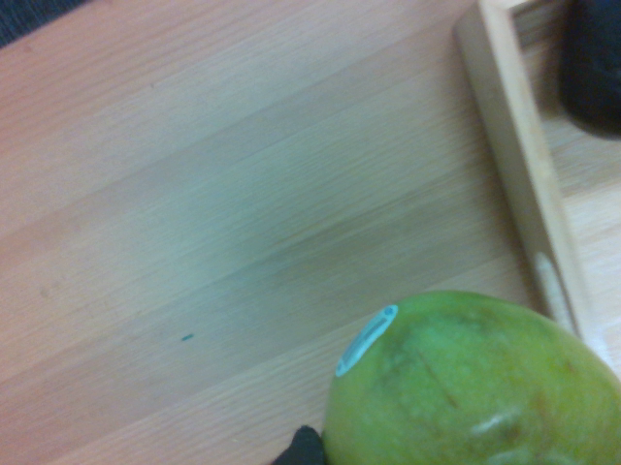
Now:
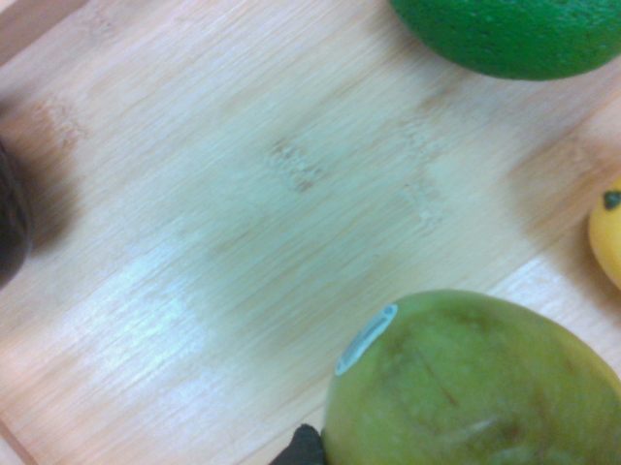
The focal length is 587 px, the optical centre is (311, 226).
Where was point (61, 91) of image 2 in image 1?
out of view
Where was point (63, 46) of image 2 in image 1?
out of view
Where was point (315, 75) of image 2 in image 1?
out of view
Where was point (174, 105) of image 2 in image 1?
out of view
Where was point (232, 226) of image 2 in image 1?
out of view
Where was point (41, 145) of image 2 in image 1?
out of view
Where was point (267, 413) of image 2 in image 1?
out of view
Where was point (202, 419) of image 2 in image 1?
out of view
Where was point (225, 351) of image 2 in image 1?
out of view
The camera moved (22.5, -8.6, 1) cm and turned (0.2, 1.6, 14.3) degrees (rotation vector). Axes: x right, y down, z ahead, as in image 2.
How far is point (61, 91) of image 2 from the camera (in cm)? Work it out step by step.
Match in image 1: out of view, so can't triangulate
Depth ≈ 21.9 cm
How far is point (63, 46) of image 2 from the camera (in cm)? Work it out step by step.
Match in image 1: out of view, so can't triangulate
Depth ≈ 21.8 cm
